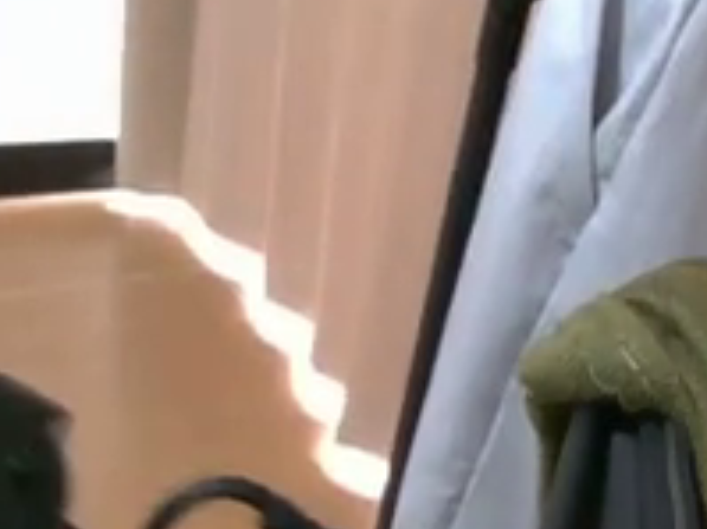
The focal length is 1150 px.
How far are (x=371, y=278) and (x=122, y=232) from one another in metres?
0.678

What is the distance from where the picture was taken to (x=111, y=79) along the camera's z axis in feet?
6.463

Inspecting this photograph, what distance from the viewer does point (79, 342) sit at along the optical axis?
66.68 inches

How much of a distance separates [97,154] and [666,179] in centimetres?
176.2

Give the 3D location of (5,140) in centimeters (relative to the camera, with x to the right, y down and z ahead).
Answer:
(-52.3, -18.4, 201.1)

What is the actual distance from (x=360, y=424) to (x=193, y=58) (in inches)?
20.97

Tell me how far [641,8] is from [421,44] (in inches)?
31.88

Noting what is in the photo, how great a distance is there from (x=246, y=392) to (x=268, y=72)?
422 mm

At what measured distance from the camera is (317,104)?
54.84 inches

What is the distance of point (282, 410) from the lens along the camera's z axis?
1.583 metres

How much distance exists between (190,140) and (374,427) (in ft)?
1.691

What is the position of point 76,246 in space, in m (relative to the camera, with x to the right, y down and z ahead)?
(-0.400, -0.019, 1.897)

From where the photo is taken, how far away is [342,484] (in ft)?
4.843

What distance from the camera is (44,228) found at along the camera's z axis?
76.00 inches

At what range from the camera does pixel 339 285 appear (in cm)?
144.9

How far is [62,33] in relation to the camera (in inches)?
76.76

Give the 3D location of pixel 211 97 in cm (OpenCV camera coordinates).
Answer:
(-17.1, -21.1, 162.5)

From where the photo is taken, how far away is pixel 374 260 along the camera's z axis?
1356mm
